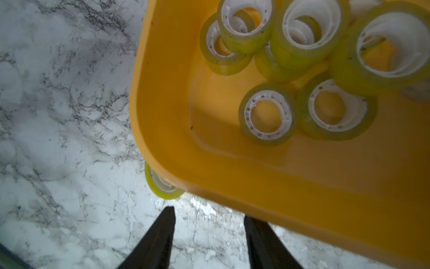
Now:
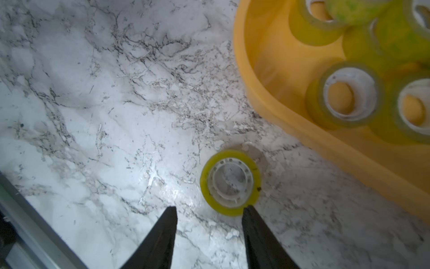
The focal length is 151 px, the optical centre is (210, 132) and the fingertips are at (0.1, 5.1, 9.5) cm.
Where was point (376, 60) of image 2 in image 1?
[280, 75]
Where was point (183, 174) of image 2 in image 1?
[156, 212]
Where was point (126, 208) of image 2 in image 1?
[118, 256]
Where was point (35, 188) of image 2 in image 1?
[43, 259]
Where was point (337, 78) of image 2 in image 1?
[256, 100]
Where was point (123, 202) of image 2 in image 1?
[114, 251]
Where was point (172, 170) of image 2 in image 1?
[146, 211]
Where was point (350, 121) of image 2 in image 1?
[276, 138]
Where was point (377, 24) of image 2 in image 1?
[271, 45]
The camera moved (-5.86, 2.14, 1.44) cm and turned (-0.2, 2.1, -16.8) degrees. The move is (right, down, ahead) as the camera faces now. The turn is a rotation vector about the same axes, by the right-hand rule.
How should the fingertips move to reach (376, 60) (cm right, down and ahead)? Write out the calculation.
Same point in image 1: (280, 75)
Lens distortion: small
Corrected for the turn = (280, 75) rotated by (0.2, -2.1, 16.8) degrees = (287, 97)
Disparity in x = 287 - 376 = -89 px
Pixels from centre = 287 - 210 = 77 px
Depth = (focal length * move right - pixels from centre * move ahead) / disparity = (151 * (-5.86) - 77 * 1.44) / (-89) = (-884.86 - 110.88) / (-89) = -995.74 / (-89) = 11.2 cm
Right of the camera ~ 12.4 cm
Down from the camera ~ -5.0 cm
Offset = (right, down, depth) - fingertips = (12.4, -5.0, 11.2) - (0.1, 5.1, 9.5) = (12.3, -10.1, 1.7) cm
If I closed now, would that point be between the fingertips? no
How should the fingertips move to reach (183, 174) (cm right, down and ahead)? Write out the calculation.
Same point in image 1: (156, 212)
Lens distortion: small
Corrected for the turn = (156, 212) rotated by (0.2, -2.1, 16.8) degrees = (129, 193)
Disparity in x = 129 - 183 = -54 px
Pixels from centre = 129 - 210 = -81 px
Depth = (focal length * move right - pixels from centre * move ahead) / disparity = (151 * (-5.86) - (-81) * 1.44) / (-54) = (-884.86 - (-116.64)) / (-54) = -768.22 / (-54) = 14.2 cm
Right of the camera ~ -2.5 cm
Down from the camera ~ 3.7 cm
Offset = (right, down, depth) - fingertips = (-2.5, 3.7, 14.2) - (0.1, 5.1, 9.5) = (-2.6, -1.4, 4.7) cm
If I closed now, would that point be between the fingertips? no
